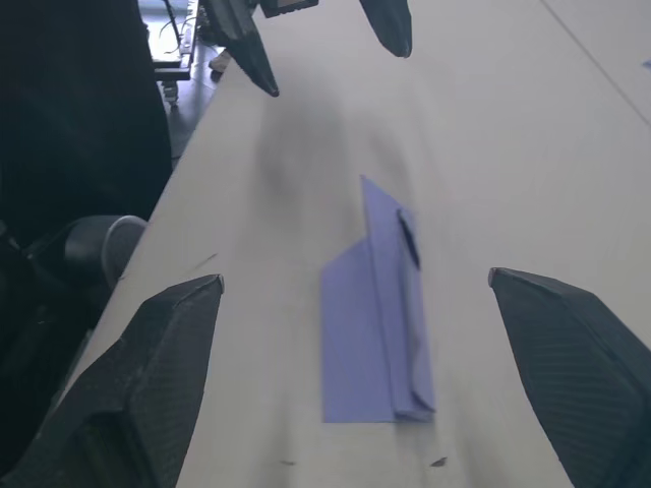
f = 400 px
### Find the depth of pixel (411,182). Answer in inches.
10.4 in from the camera.

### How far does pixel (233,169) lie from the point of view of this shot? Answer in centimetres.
About 26.1 cm from the camera.

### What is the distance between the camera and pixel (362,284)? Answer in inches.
The camera is 8.2 in from pixel (362,284).

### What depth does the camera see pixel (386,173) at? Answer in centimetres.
It's roughly 26.8 cm from the lens.

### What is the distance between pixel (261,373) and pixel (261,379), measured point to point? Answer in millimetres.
3 mm

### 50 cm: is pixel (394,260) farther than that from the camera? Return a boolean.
false

